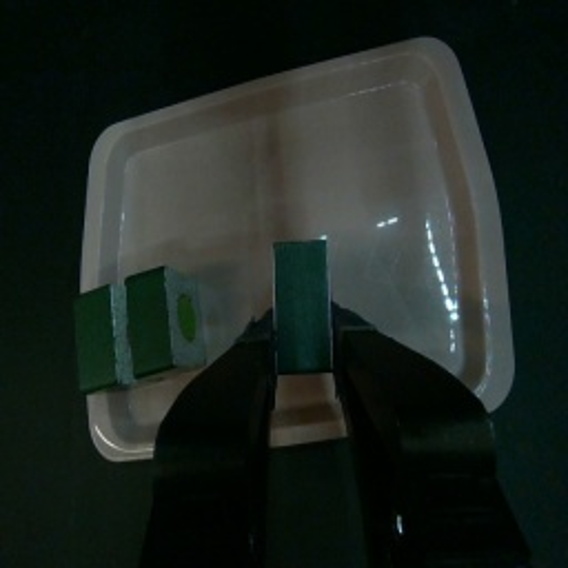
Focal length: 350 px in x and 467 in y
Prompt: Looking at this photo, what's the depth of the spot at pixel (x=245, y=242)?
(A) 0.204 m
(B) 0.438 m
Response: A

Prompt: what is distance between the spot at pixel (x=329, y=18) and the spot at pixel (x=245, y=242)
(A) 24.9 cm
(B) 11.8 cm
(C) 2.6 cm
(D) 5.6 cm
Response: B

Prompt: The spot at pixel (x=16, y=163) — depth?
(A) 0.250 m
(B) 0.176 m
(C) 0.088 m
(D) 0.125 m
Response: A

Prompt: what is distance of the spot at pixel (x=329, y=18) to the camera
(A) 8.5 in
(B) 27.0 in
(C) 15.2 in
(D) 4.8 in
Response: A

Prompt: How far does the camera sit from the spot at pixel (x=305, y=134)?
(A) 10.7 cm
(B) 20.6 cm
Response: B

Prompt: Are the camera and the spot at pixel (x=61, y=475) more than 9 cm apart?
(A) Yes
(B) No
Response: A

